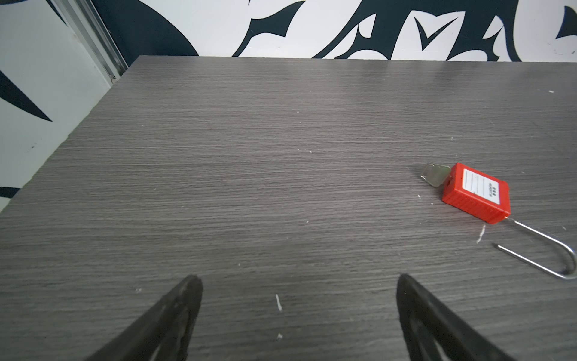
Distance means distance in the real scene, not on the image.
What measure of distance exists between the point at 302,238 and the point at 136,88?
33.8cm

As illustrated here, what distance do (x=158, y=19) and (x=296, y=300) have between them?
456 mm

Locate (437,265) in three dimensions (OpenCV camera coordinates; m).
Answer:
(0.115, 0.071, 0.164)

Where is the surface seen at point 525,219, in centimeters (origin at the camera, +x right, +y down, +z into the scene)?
(22.0, 4.3, 19.3)

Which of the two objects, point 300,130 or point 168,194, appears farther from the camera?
point 300,130

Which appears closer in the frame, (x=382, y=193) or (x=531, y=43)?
(x=382, y=193)

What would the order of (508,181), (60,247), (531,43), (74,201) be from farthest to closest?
(531,43) > (508,181) > (74,201) > (60,247)

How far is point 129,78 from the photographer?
0.330m

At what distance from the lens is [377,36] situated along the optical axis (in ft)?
1.292

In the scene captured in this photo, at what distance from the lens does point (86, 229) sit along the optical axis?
0.173m

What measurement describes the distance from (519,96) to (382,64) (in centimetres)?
22.5

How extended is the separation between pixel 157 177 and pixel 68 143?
0.423ft

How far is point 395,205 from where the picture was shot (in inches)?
7.77

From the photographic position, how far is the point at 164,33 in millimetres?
362

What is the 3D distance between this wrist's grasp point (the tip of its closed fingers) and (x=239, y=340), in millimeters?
73

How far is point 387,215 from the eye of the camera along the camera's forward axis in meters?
0.190

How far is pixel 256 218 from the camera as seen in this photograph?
0.606ft

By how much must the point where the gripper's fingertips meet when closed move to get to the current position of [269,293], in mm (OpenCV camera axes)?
(-19, 32, 54)

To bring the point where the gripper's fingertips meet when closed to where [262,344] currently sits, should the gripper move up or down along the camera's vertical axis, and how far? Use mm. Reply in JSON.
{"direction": "down", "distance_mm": 53}

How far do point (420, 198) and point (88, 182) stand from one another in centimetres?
33.6

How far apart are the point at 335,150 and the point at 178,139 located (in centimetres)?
19.2

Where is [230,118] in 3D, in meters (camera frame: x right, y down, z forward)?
(-0.089, -0.069, 0.275)

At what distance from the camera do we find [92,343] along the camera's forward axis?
128 mm

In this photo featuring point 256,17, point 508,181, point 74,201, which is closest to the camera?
point 74,201

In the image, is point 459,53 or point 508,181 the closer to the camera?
point 508,181

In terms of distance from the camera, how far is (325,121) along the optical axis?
277 mm

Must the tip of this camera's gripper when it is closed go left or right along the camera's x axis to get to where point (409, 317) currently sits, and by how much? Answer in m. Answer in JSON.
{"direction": "right", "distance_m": 0.048}
